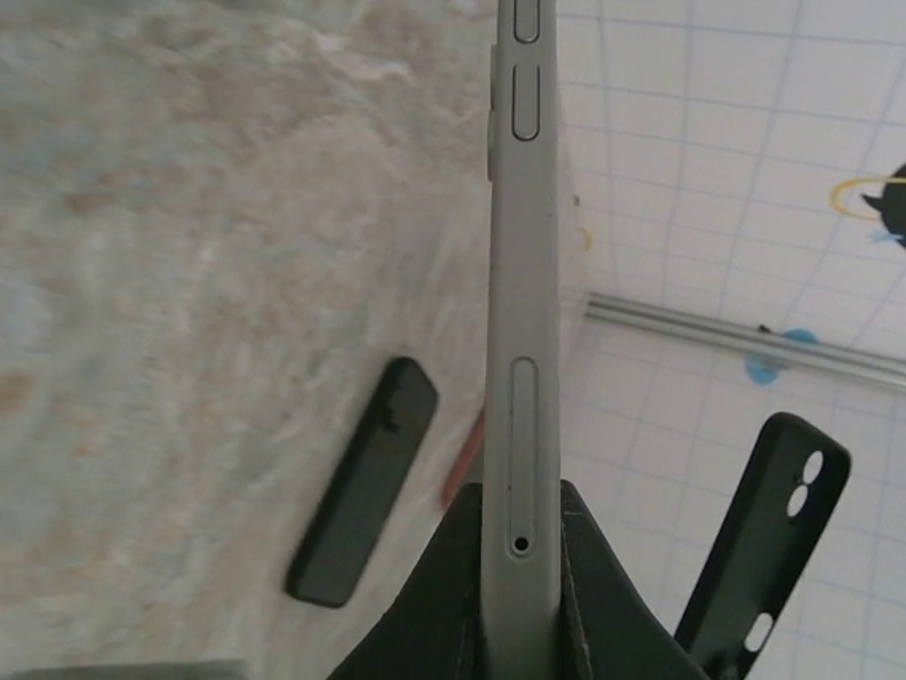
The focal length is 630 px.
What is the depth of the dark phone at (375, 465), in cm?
36.1
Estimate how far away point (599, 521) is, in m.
0.860
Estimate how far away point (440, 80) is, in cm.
37.1
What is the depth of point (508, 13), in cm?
8.6
